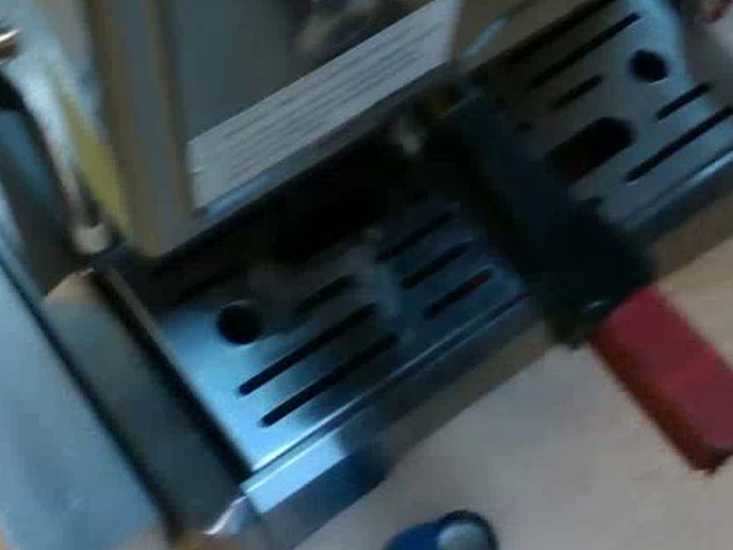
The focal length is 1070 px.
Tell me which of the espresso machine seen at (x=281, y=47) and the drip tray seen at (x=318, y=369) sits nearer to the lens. the espresso machine
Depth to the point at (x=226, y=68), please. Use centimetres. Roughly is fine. around 21 cm
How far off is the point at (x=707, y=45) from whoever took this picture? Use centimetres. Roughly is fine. around 51 cm
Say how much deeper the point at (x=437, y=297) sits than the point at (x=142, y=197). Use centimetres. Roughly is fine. around 21 cm
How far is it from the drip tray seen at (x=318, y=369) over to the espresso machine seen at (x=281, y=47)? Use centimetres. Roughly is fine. around 22 cm
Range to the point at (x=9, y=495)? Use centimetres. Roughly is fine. around 39 cm
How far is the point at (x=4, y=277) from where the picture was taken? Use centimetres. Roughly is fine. around 44 cm
